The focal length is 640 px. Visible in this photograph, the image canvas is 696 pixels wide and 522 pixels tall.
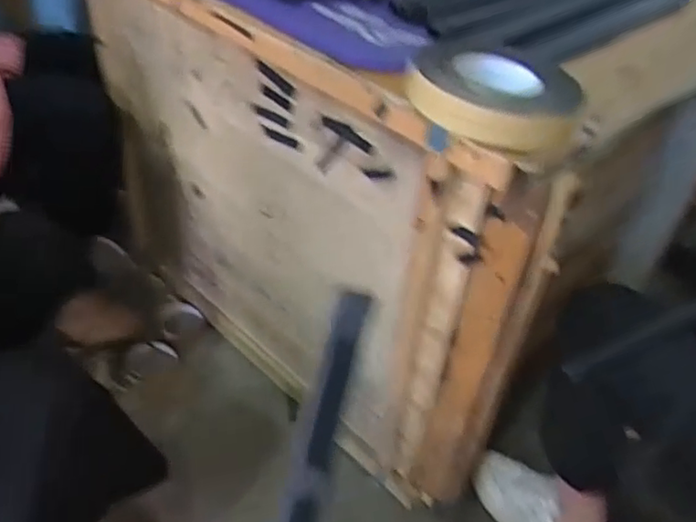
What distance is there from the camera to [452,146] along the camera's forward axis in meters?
0.589

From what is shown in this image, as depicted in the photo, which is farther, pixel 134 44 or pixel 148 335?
pixel 148 335

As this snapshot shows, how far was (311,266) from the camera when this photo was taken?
0.923 metres

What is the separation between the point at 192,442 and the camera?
1.139 metres

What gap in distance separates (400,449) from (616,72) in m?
0.587

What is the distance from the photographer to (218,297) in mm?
1178

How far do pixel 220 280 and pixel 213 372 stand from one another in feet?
0.638

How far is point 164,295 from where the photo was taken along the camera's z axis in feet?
4.167

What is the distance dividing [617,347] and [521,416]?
17.7cm

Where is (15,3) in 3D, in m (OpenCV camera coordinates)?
(-0.782, -0.608, 1.496)

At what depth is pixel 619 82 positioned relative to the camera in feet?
2.381

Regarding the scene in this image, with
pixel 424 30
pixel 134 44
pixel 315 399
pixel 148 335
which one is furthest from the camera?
pixel 148 335

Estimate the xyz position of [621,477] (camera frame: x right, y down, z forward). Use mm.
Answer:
(380, 302, 883)

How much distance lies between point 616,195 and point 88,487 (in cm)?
94.6

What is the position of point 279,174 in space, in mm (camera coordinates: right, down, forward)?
(-92, -116, 856)

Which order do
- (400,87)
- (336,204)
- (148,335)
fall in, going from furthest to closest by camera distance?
(148,335) > (336,204) > (400,87)

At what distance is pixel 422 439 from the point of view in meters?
0.893

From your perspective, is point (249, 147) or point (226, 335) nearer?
point (249, 147)

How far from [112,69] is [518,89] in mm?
770

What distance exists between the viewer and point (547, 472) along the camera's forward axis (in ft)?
2.967

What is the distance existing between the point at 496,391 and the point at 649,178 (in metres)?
0.573

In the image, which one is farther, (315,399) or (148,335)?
(148,335)

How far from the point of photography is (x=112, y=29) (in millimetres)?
1048
